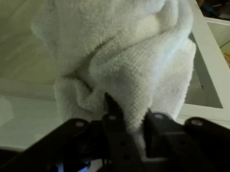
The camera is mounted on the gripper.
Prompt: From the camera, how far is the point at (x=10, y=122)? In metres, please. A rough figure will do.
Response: Roughly 0.24 m

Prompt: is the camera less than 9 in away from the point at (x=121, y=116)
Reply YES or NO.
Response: YES

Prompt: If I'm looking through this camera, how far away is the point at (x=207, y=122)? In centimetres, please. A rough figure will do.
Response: Roughly 13 cm

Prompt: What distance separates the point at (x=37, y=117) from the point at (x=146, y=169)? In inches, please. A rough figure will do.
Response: Roughly 8 in

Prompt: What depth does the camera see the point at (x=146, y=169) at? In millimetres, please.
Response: Roughly 84 mm

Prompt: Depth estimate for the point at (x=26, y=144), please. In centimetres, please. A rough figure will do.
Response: Roughly 23 cm

